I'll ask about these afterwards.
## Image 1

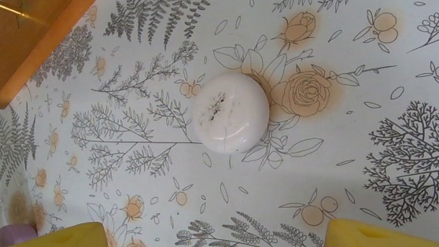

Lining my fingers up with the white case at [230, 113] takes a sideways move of 1 centimetre right.
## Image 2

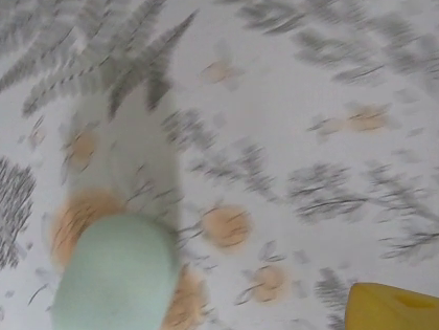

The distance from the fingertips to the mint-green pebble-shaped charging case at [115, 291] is 6 centimetres.
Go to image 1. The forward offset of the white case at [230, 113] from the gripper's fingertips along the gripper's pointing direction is 9 centimetres.
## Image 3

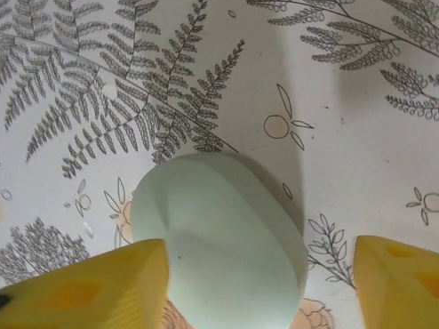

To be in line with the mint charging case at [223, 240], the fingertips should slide 1 centimetre left.
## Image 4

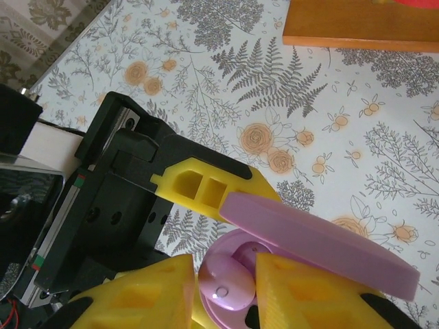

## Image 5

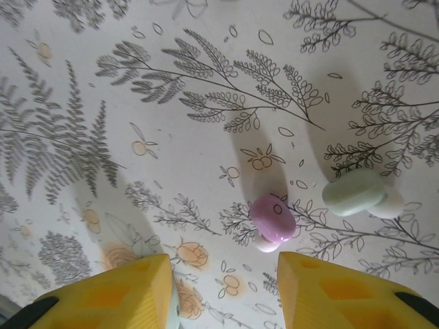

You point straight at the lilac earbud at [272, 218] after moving 2 centimetres right and 1 centimetre up.
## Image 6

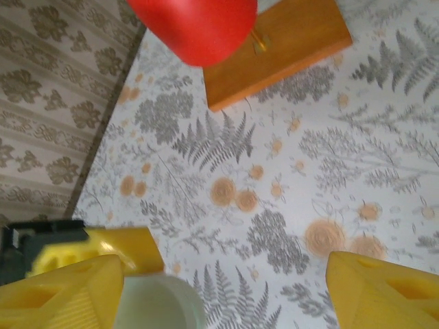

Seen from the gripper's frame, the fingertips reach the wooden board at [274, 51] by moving 8 centimetres right, 6 centimetres up and 33 centimetres forward.
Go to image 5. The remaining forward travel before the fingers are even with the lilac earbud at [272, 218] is 2 centimetres.
